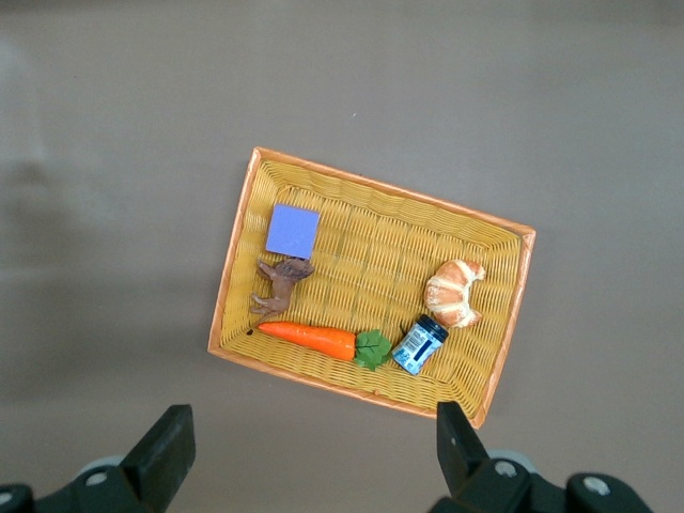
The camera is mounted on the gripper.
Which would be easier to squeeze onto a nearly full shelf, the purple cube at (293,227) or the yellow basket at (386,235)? The purple cube
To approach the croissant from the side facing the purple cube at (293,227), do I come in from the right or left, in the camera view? Left
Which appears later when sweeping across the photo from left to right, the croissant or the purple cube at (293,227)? The croissant
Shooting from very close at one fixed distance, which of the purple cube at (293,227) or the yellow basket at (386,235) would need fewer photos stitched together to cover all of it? The purple cube
